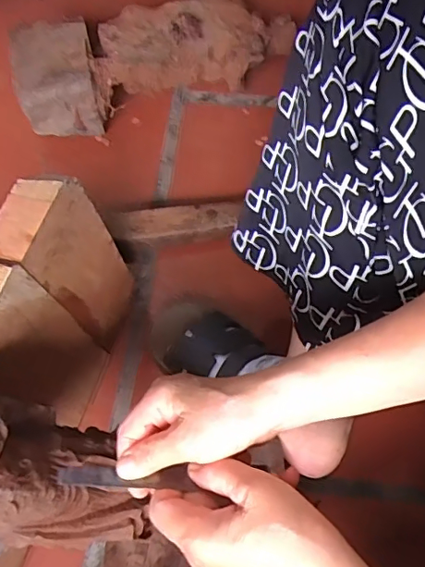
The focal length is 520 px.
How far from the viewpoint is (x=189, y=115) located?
29.39 inches

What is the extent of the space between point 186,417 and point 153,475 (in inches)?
2.09

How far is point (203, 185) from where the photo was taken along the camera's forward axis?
70.4 cm

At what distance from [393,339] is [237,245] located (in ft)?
0.71

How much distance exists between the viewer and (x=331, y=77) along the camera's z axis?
1.154 ft

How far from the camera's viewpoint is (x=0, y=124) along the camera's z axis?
2.455 ft

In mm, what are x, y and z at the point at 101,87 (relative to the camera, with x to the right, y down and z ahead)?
(-142, -251, 671)

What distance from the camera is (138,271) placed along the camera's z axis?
646 millimetres

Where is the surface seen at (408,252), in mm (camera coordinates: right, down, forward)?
(133, -21, 346)

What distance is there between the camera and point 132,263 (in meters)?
0.65

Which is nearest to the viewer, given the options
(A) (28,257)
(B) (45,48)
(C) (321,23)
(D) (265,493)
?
(D) (265,493)

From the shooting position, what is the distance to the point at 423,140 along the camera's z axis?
1.060 feet

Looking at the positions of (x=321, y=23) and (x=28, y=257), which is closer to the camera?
(x=321, y=23)

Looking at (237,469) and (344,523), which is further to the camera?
(344,523)

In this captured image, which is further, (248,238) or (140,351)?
(140,351)

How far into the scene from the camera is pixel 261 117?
73.7 centimetres

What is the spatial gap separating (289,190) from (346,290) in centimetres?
9.5

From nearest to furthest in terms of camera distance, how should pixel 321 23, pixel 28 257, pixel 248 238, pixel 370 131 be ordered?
pixel 370 131, pixel 321 23, pixel 28 257, pixel 248 238

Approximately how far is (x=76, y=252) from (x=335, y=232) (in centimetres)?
23.6

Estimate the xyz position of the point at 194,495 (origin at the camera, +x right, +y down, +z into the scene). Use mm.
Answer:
(-12, 135, 327)

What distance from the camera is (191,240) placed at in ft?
2.08

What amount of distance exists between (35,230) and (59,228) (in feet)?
0.10
